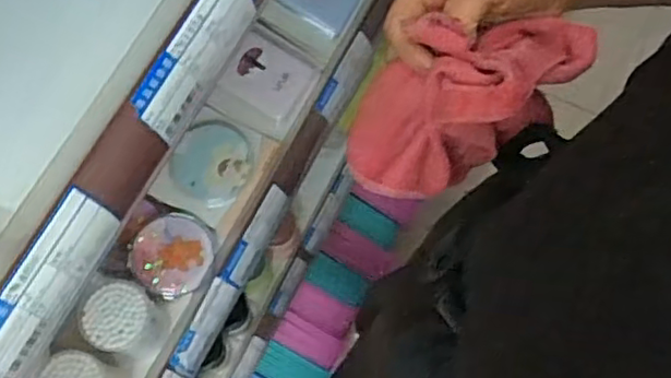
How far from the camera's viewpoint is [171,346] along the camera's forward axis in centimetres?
57.4

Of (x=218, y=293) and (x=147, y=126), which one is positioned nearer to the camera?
(x=147, y=126)

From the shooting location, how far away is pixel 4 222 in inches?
12.12

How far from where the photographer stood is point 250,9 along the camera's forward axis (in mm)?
374

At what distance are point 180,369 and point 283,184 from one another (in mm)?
182

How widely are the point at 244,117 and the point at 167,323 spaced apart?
0.626 feet

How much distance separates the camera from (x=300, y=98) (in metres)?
0.641

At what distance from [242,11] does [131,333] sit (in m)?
0.270

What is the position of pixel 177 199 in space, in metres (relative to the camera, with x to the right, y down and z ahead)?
(-0.135, 0.009, 0.600)

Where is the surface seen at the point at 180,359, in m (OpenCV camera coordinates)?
(-0.128, 0.141, 0.581)

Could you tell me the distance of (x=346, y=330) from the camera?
1.098 metres

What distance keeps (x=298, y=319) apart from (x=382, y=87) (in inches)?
27.76

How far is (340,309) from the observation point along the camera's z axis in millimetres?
1112

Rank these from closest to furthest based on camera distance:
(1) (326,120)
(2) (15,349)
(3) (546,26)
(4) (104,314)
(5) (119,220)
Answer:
(2) (15,349), (5) (119,220), (3) (546,26), (4) (104,314), (1) (326,120)

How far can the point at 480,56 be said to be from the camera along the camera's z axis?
39.8 centimetres

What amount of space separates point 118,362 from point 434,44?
35.3cm

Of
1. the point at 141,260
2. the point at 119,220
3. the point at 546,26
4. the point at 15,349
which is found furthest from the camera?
the point at 141,260

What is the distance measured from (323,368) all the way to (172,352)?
1.732 feet

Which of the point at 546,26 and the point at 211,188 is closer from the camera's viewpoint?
the point at 546,26

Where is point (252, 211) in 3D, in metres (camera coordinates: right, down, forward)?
(-0.073, 0.020, 0.617)

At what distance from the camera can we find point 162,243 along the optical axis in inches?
23.08

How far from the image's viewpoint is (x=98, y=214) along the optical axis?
325 millimetres

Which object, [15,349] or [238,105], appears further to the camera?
[238,105]
